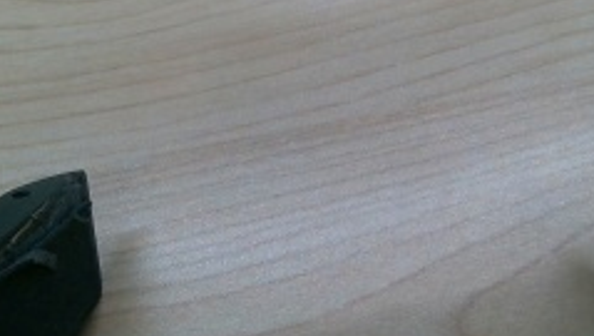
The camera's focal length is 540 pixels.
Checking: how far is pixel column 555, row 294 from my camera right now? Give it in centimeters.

around 9.4 cm

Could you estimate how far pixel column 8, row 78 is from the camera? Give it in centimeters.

around 11.7 cm

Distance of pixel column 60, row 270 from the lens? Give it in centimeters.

around 7.5 cm

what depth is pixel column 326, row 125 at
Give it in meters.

around 0.110 m

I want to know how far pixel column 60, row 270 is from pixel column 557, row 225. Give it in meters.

around 0.085 m

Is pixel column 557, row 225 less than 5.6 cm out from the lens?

nope

